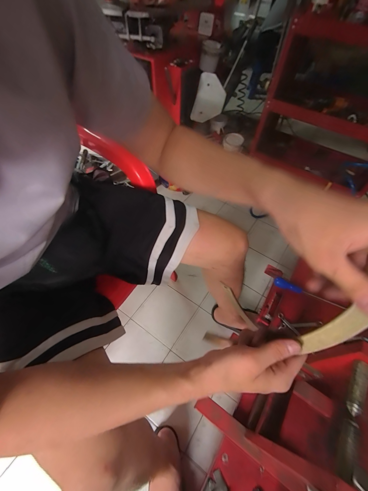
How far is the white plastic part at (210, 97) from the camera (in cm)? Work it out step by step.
Opposite edges: (214, 73), (202, 123)
Real span ≈ 29.2 cm
Span in the image = √((214 − 202)² + (123 − 73)²) = 51 px
Focal length ≈ 210 px
Distance from the camera = focal length × real span ÷ span in the image = 210 × 29.2 ÷ 51 = 120.2 cm
